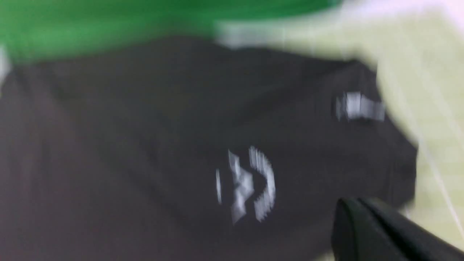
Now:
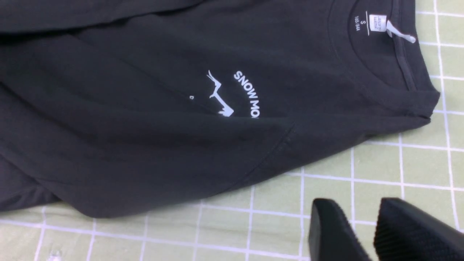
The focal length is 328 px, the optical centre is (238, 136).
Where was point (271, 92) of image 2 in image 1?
[281, 168]
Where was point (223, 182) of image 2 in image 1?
[255, 247]
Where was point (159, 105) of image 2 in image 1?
[194, 194]
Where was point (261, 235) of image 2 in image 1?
out of view
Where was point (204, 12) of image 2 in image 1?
[219, 121]
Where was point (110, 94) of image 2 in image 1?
[155, 193]
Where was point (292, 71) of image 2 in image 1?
[294, 149]
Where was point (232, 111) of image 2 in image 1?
[252, 188]
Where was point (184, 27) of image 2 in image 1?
[206, 134]
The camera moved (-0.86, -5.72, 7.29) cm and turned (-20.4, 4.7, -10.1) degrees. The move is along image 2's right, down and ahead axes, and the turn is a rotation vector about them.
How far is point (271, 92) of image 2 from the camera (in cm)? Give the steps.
Match in image 1: (281, 168)
Lens distortion: small
Without the rotation = (281, 168) rotated by (20.4, -4.7, 10.1) degrees = (259, 55)
Shift in y = 55 − 92 = -37 px
Pixels from centre = 55 − 136 = -81 px
Depth = (focal length × move down − pixels from centre × move ahead) / shift = (328 × (-5.72) − (-81) × 7.29) / (-37) = (-1876.16 − (-590.49)) / (-37) = -1285.67 / (-37) = 34.7 cm
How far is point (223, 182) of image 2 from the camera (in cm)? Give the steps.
Match in image 1: (255, 247)
Lens distortion: small
Without the rotation = (255, 247) rotated by (20.4, -4.7, 10.1) degrees = (219, 126)
Shift in y = 126 − 182 = -56 px
Pixels from centre = 126 − 136 = -10 px
Depth = (focal length × move down − pixels from centre × move ahead) / shift = (328 × (-5.72) − (-10) × 7.29) / (-56) = (-1876.16 − (-72.9)) / (-56) = -1803.26 / (-56) = 32.2 cm
